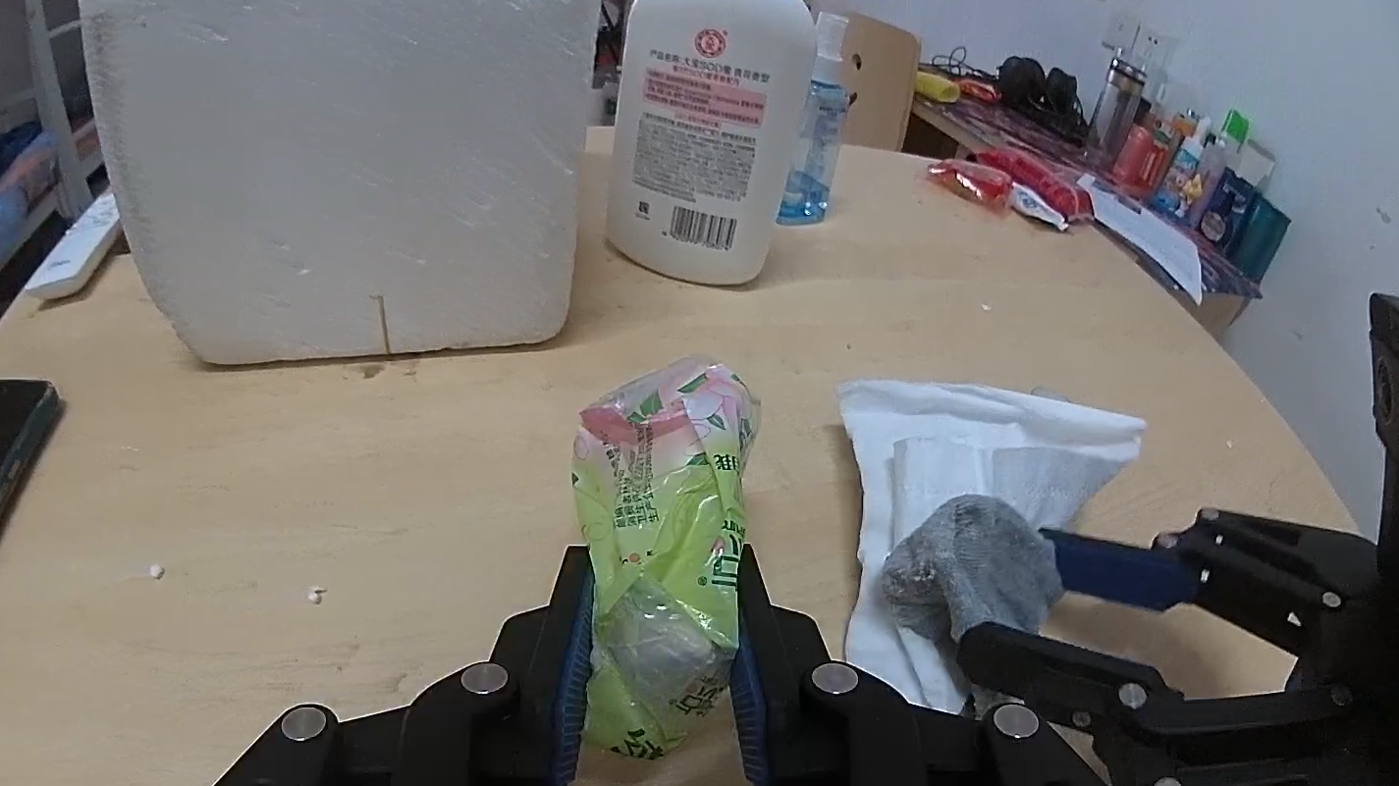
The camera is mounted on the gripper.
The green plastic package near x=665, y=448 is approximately 27 millimeters in width.
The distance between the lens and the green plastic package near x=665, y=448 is 114 millimeters.
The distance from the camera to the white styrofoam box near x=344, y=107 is 143 millimeters.
